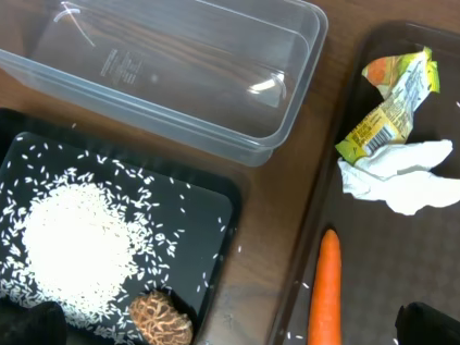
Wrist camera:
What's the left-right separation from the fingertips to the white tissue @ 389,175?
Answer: Right 14.4 cm.
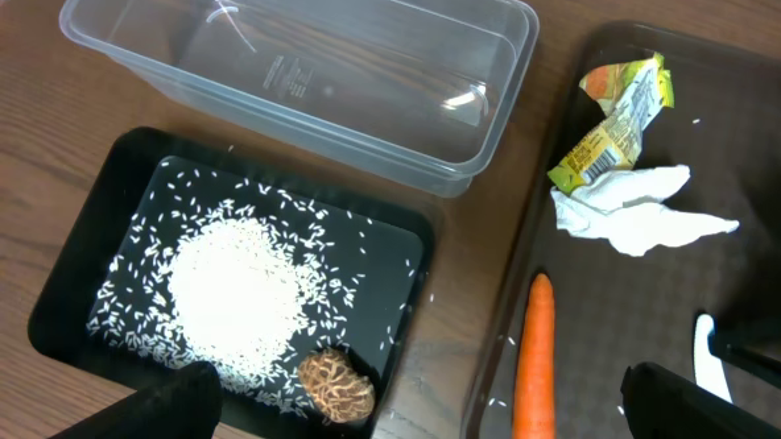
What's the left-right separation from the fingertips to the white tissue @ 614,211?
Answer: Right 14.4 cm.
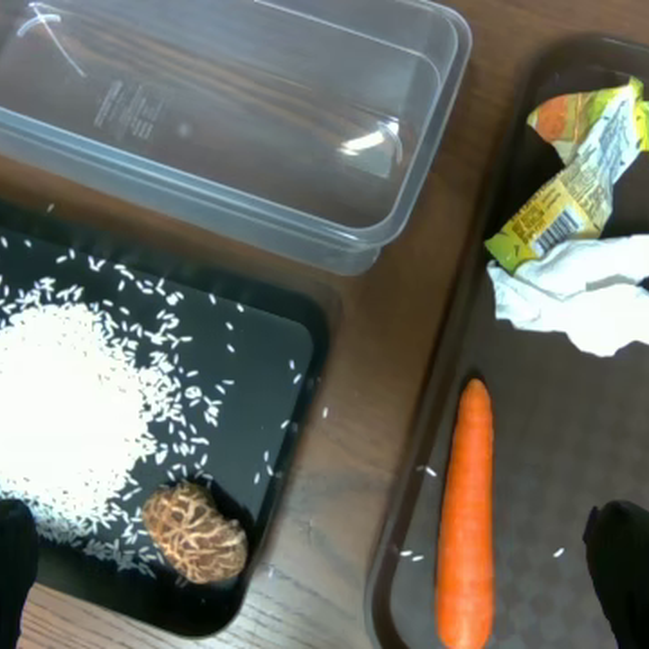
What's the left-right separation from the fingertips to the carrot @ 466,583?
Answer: Right 7.8 cm.
